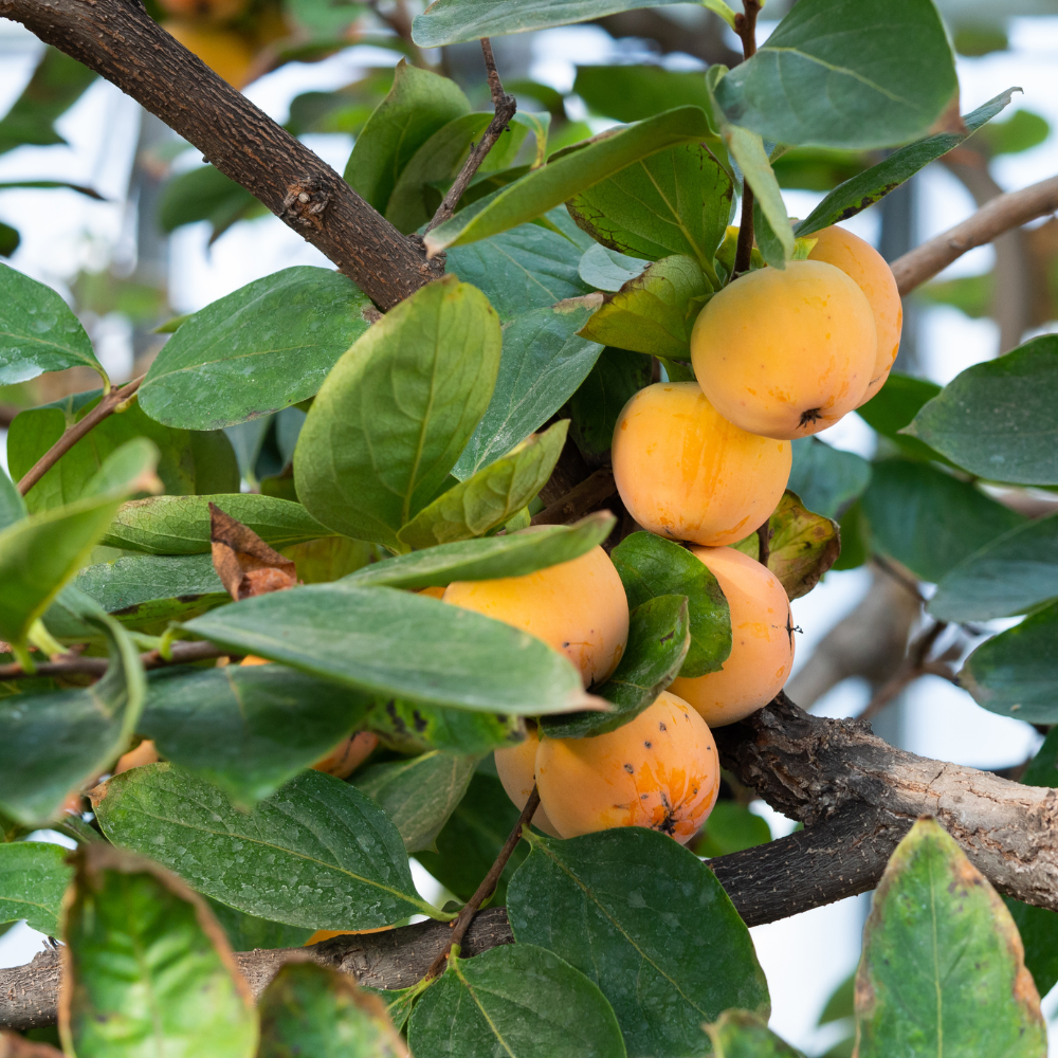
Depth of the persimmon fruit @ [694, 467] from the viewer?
22.1 inches
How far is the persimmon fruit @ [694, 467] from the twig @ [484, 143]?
6.6 inches
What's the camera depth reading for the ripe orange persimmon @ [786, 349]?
20.6 inches
